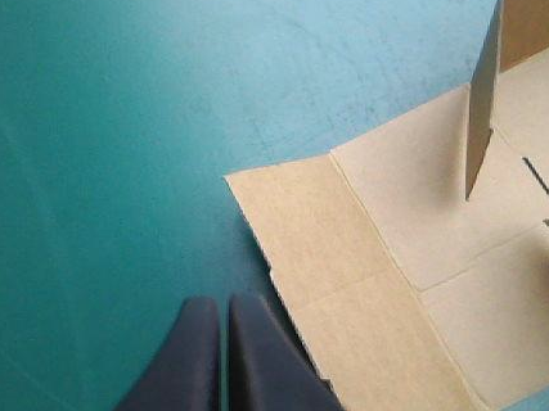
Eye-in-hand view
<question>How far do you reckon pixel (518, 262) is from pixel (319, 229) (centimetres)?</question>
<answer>About 11.8 centimetres</answer>
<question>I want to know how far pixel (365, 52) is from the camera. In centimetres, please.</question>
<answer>About 43.8 centimetres</answer>
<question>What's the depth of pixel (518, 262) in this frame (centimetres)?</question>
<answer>About 40.0 centimetres</answer>
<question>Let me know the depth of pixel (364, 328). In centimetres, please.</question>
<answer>About 39.0 centimetres</answer>
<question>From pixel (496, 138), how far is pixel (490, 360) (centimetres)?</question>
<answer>About 13.7 centimetres</answer>
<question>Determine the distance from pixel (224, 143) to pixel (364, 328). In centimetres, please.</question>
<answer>About 14.8 centimetres</answer>
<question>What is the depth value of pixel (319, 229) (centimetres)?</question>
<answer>About 40.5 centimetres</answer>
